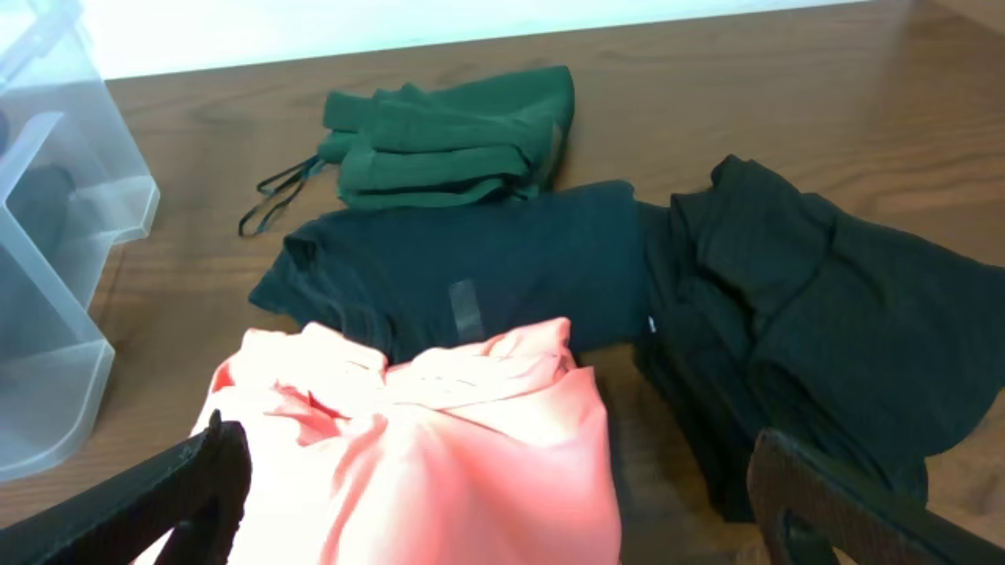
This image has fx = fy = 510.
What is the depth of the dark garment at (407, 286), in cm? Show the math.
True span ≈ 21.6 cm
Edges: (255, 303), (642, 261)
Span in pixels = √((642 − 255)² + (303 − 261)²) = 389 px
Depth = focal length × true span / span in pixels = 510 × 21.6 / 389 = 28.3 cm
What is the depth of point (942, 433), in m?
0.19
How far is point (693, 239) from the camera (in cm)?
25.6
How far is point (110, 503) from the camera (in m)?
0.06
